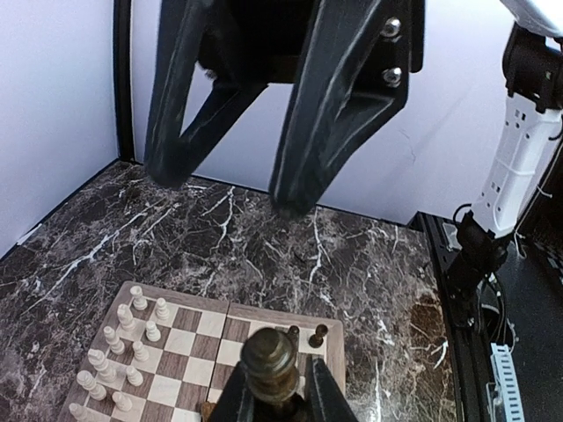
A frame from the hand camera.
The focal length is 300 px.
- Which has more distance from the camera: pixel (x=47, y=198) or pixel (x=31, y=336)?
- pixel (x=47, y=198)
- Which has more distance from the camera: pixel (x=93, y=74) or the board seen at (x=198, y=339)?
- pixel (x=93, y=74)
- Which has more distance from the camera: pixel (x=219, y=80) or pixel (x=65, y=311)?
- pixel (x=65, y=311)
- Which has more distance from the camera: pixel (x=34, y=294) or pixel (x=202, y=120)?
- pixel (x=34, y=294)
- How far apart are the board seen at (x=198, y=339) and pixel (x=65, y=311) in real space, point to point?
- 194 millimetres
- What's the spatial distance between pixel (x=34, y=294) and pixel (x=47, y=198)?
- 236 millimetres
